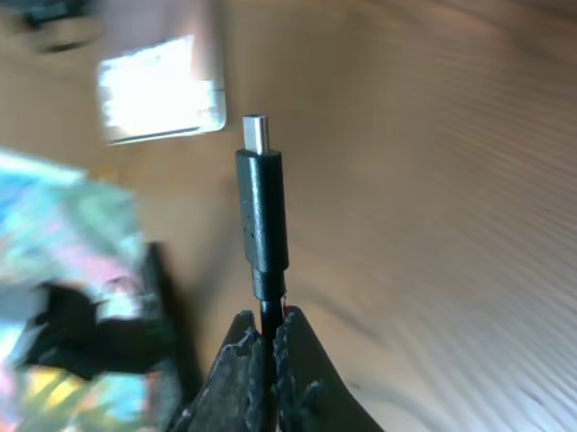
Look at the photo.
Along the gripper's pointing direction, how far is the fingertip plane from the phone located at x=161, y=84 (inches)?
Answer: Roughly 4.0 inches
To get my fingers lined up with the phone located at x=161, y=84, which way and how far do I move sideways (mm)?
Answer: Left: 39 millimetres
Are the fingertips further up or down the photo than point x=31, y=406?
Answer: Up
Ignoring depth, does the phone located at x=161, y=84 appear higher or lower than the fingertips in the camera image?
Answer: Higher
